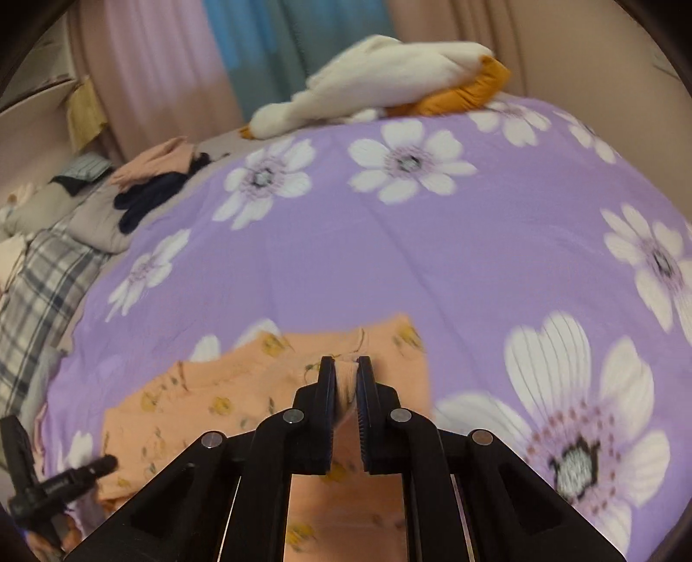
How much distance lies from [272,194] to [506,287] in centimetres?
43.6

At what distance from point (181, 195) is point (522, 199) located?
0.753 metres

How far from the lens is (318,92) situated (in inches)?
20.73

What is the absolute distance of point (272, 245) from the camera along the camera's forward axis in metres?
0.371

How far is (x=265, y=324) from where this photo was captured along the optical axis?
268 millimetres

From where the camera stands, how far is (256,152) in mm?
535

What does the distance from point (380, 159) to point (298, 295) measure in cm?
34.0

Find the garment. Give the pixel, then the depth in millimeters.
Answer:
[207,402], 214 millimeters

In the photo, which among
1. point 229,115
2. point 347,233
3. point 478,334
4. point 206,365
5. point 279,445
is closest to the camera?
point 279,445

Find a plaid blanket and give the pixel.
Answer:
[39, 276]

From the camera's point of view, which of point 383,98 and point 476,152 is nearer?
point 476,152

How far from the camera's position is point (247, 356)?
240 mm

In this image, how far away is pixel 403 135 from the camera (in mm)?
465

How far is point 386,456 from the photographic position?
0.209 ft

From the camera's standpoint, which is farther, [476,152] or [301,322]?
[476,152]

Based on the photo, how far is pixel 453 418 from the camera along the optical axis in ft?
0.528

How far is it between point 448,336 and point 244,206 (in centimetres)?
45.5

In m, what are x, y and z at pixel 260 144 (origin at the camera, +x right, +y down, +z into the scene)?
(-0.268, -0.481, 0.714)

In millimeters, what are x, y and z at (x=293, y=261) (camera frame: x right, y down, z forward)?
(-64, -45, 329)
